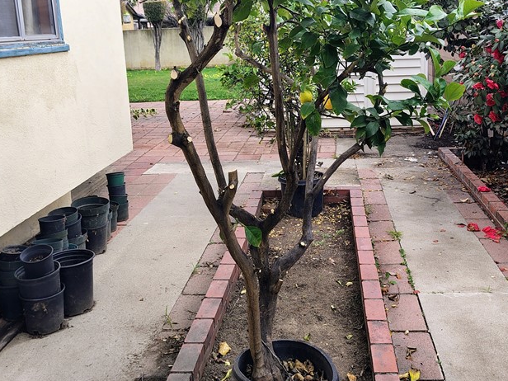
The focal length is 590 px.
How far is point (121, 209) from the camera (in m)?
4.67
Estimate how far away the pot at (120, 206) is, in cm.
474.4
